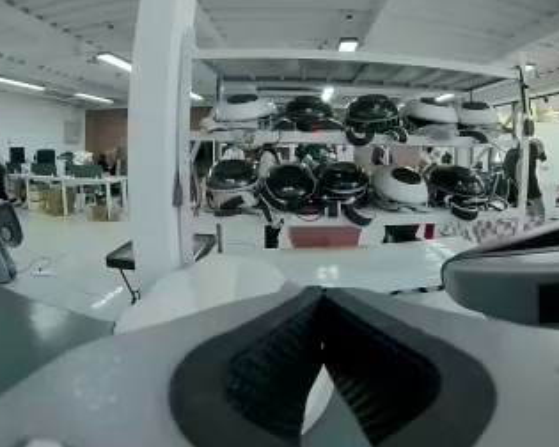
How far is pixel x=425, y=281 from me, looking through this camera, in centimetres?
139.9
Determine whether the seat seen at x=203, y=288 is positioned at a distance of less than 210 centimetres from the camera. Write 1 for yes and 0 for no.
1
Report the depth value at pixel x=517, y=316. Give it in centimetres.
10.0
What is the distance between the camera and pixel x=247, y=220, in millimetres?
1353
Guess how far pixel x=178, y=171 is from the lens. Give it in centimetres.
131.1
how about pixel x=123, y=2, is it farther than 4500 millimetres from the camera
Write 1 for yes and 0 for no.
0
